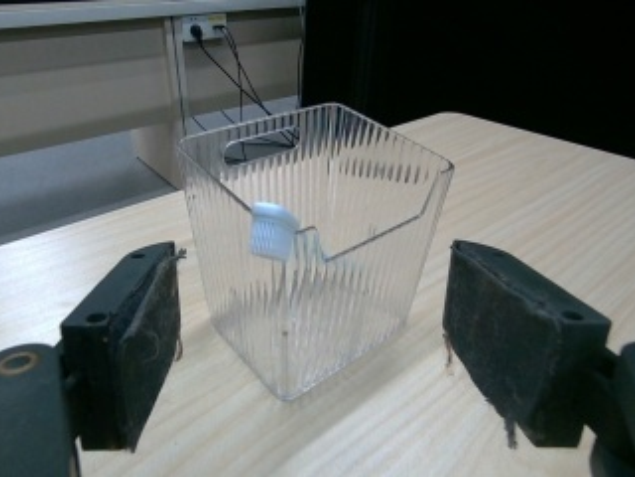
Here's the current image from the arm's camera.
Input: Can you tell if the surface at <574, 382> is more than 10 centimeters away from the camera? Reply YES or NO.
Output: NO
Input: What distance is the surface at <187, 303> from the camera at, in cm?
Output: Roughly 27.5 centimeters.
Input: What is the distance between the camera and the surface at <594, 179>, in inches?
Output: It's 18.4 inches away.
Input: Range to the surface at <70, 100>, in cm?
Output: The surface at <70, 100> sits about 125.2 centimeters away.
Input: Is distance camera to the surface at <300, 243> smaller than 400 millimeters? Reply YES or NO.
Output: YES
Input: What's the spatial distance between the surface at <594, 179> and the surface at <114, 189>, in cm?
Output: Just about 172.2 centimeters.
